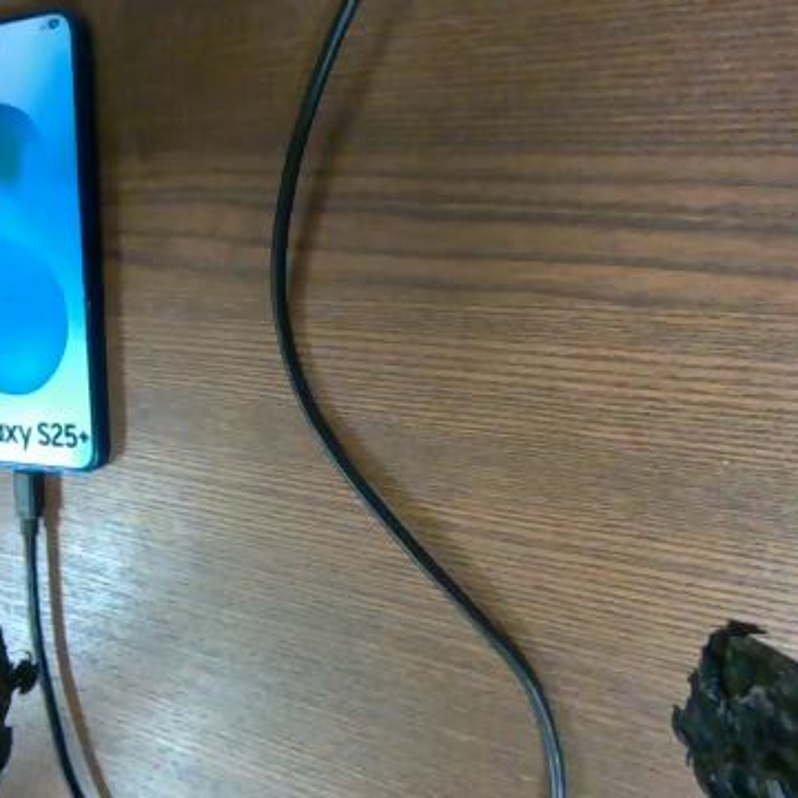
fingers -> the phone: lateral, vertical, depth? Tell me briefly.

Approximately 0.129 m to the left, 0.070 m up and 0.209 m forward.

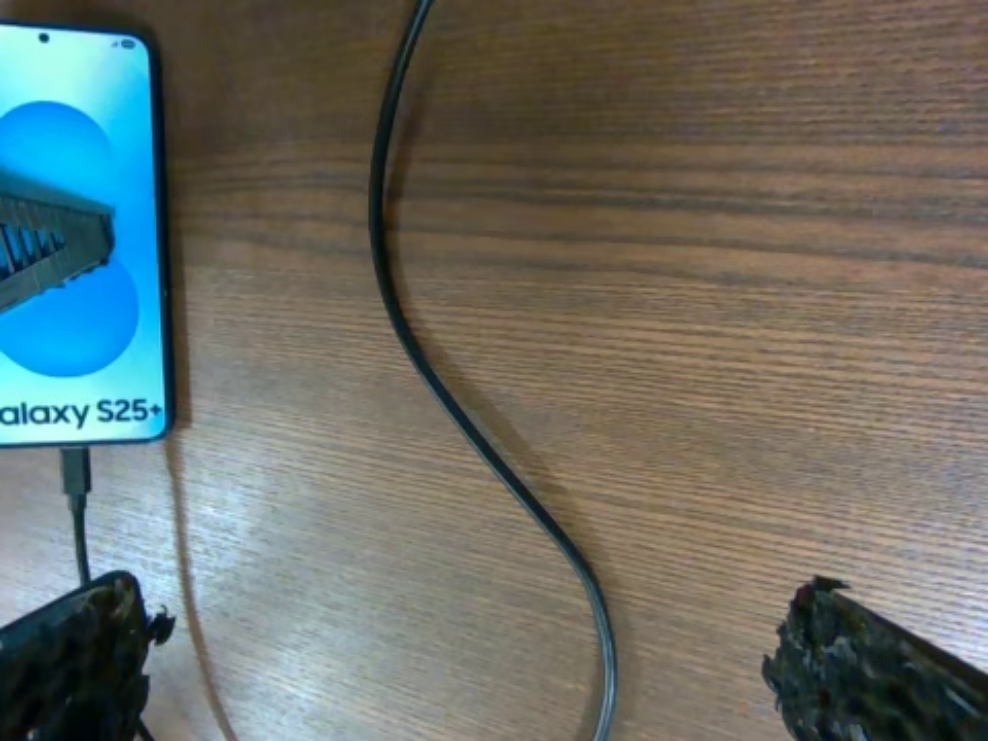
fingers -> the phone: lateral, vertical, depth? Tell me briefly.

Approximately 0.159 m to the left, 0.063 m up and 0.194 m forward.

